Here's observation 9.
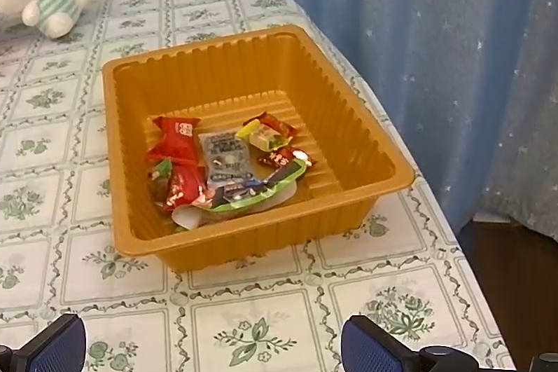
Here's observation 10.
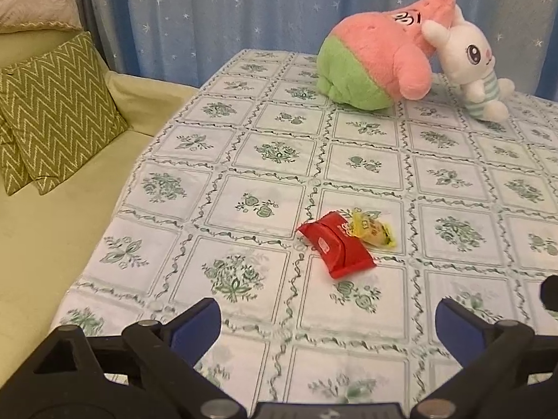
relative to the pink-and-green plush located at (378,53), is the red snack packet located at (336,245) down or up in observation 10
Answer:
Down.
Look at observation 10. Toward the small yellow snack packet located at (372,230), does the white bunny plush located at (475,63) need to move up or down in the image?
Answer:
Down.
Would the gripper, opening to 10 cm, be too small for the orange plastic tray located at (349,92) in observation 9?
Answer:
Yes.
